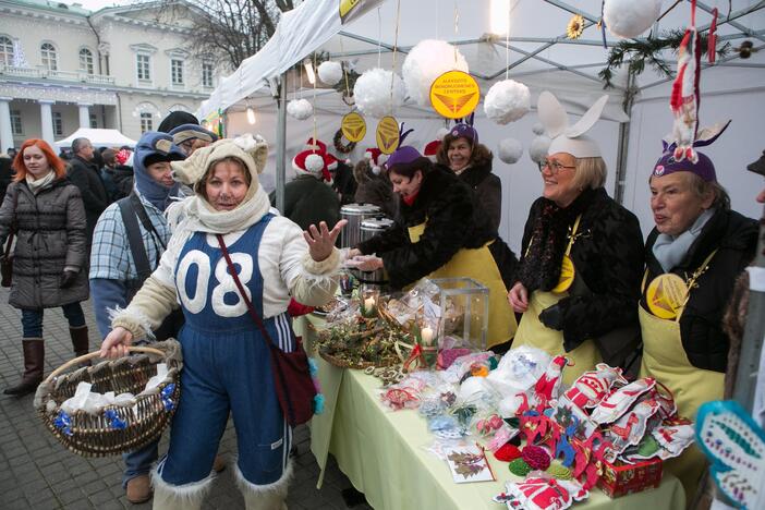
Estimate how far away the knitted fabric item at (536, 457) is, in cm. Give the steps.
Edges: (521, 457), (551, 457)
Actual size: about 9.2 cm
Size in the image = 551 - 521 = 30 px
Focal length: about 480 px
Distance from the camera = focal length * actual size / size in the image = 480 * 9.2 / 30 = 147.2 cm
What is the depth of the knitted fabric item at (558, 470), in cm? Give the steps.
Edges: (550, 464), (572, 477)
Actual size: about 7.5 cm
Size in the image = sqrt((572 - 550)^2 + (477 - 464)^2) = 26 px
Distance from the camera = focal length * actual size / size in the image = 480 * 7.5 / 26 = 138.5 cm
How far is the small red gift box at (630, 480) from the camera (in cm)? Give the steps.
Edges: (597, 481), (662, 476)
Actual size: about 17.8 cm
Size in the image = sqrt((662 - 597)^2 + (481 - 476)^2) = 65 px
Distance from the camera = focal length * actual size / size in the image = 480 * 17.8 / 65 = 131.4 cm
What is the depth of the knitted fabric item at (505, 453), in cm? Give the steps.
Edges: (493, 453), (521, 453)
Actual size: about 8.8 cm
Size in the image = 521 - 493 = 28 px
Distance from the camera = focal length * actual size / size in the image = 480 * 8.8 / 28 = 150.9 cm
